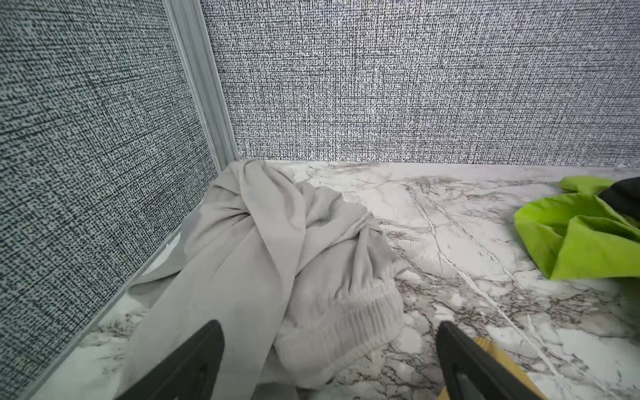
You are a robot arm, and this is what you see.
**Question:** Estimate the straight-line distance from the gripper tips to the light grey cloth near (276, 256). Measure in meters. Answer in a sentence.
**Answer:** It measures 0.07 m.

